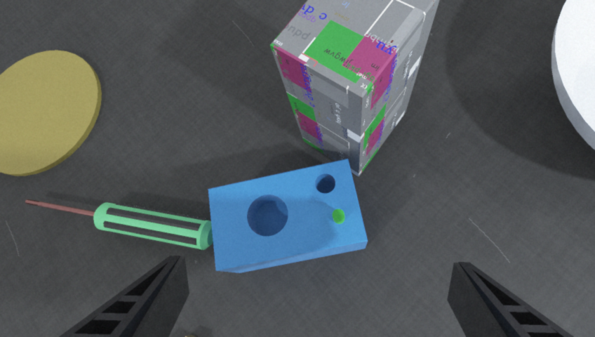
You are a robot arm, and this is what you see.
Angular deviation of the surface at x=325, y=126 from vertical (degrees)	0
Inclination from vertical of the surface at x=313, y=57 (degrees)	90
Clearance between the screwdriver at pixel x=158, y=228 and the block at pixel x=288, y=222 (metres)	0.01
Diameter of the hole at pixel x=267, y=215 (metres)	0.02
